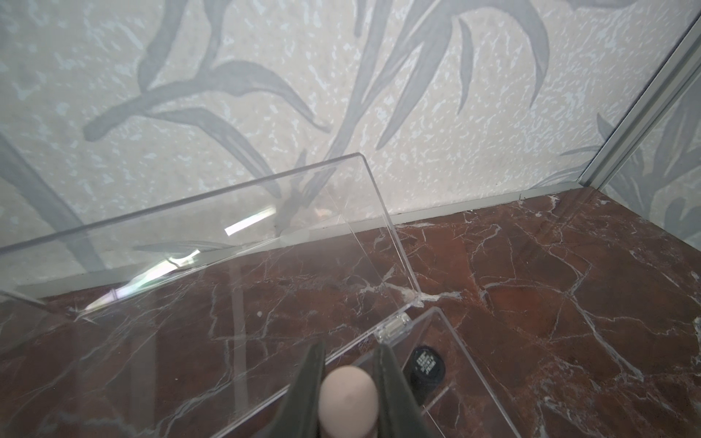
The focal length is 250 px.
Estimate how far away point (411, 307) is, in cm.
25.4
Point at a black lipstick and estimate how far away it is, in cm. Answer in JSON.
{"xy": [428, 365], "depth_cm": 14.0}
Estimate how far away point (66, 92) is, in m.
0.19
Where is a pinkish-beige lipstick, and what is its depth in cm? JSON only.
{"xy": [348, 398], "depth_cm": 6.8}
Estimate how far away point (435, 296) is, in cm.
26.5
